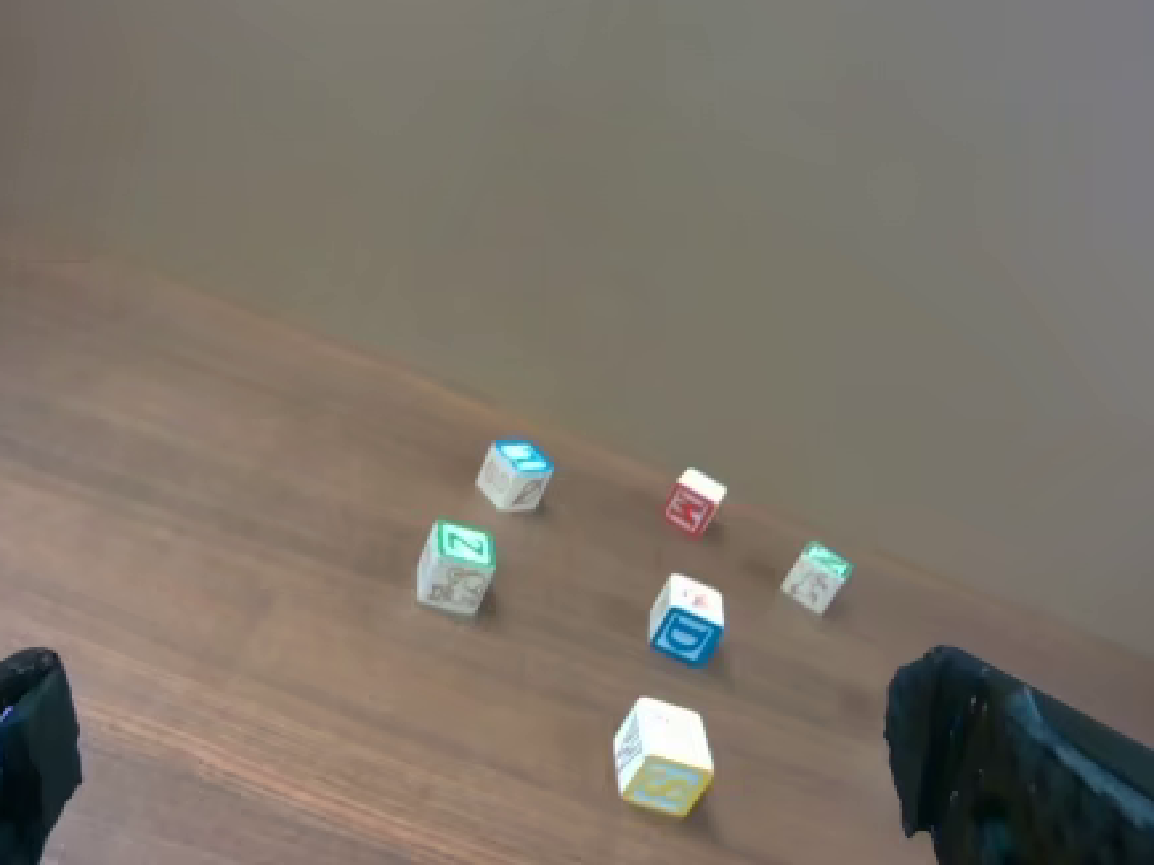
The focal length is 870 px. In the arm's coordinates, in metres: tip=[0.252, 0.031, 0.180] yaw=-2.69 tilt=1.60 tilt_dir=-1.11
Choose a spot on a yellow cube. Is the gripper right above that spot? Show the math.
Yellow cube: at (659, 752)
Where the gripper would land: below the picture
Error right in the picture ~ 0.132 m
Error up in the picture ~ 0.180 m
Picture right, in the arm's axes = (cos(yaw), sin(yaw)) = (cos(-2.69), sin(-2.69)) = (-0.900, -0.436)
Picture up, in the arm's axes = (-sin(yaw), cos(yaw)) = (0.436, -0.900)
Move = error right * picture right + error up * picture up = 0.132 * (-0.900, -0.436) + 0.180 * (0.436, -0.900) = (-0.040, -0.220) m
Goal = tip + move = (0.252, 0.031) + (-0.040, -0.220) = (0.212, -0.189) m
Length of the move = sqrt((-0.040)**2 + (-0.220)**2) = 0.224 m
Lined up (within 0.02 m)? 0.224 >= 0.02, so no
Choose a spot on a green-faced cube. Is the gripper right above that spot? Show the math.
Green-faced cube: at (454, 569)
Where the gripper would land: below the picture
Error right in the picture ~ 0.042 m
Error up in the picture ~ 0.264 m
Picture right, in the arm's axes = (cos(yaw), sin(yaw)) = (cos(-2.69), sin(-2.69)) = (-0.900, -0.436)
Picture up, in the arm's axes = (-sin(yaw), cos(yaw)) = (0.436, -0.900)
Move = error right * picture right + error up * picture up = 0.042 * (-0.900, -0.436) + 0.264 * (0.436, -0.900) = (0.077, -0.256) m
Goal = tip + move = (0.252, 0.031) + (0.077, -0.256) = (0.329, -0.225) m
Length of the move = sqrt(0.077**2 + (-0.256)**2) = 0.267 m
Lined up (within 0.02 m)? 0.267 >= 0.02, so no
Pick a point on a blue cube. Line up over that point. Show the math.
Blue cube: at (691, 614)
Where the gripper would land: below the picture
Error right in the picture ~ 0.167 m
Error up in the picture ~ 0.281 m
Picture right, in the arm's axes = (cos(yaw), sin(yaw)) = (cos(-2.69), sin(-2.69)) = (-0.900, -0.436)
Picture up, in the arm's axes = (-sin(yaw), cos(yaw)) = (0.436, -0.900)
Move = error right * picture right + error up * picture up = 0.167 * (-0.900, -0.436) + 0.281 * (0.436, -0.900) = (-0.028, -0.326) m
Goal = tip + move = (0.252, 0.031) + (-0.028, -0.326) = (0.224, -0.295) m
Length of the move = sqrt((-0.028)**2 + (-0.326)**2) = 0.327 m
Lined up already (within 0.02 m)? 0.327 >= 0.02, so no
